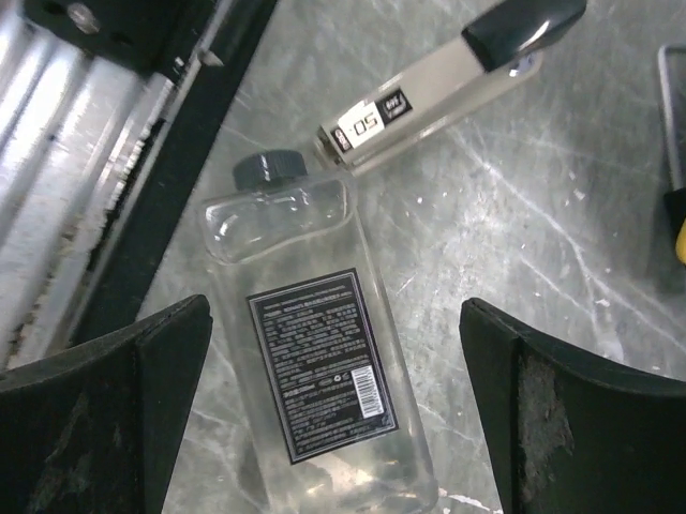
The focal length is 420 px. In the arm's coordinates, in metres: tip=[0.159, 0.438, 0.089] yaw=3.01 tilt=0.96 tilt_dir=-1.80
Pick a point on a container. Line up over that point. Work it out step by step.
Container: at (315, 352)
Where the gripper would land: (332, 297)
Error right in the picture ≈ -0.008 m
Error up in the picture ≈ -0.024 m
Picture right, in the arm's axes = (cos(yaw), sin(yaw)) = (cos(3.01), sin(3.01)) = (-0.991, 0.131)
Picture up, in the arm's axes = (-sin(yaw), cos(yaw)) = (-0.131, -0.991)
Move = error right × picture right + error up × picture up = -0.008 × (-0.991, 0.131) + (-0.024) × (-0.131, -0.991) = (0.011, 0.023) m
Goal = tip + move = (0.159, 0.438) + (0.011, 0.023) = (0.170, 0.461) m
Distance to move = √(0.011² + 0.023²) = 0.025 m
Already lined up (within 0.02 m)? 0.025 ≥ 0.02, so no
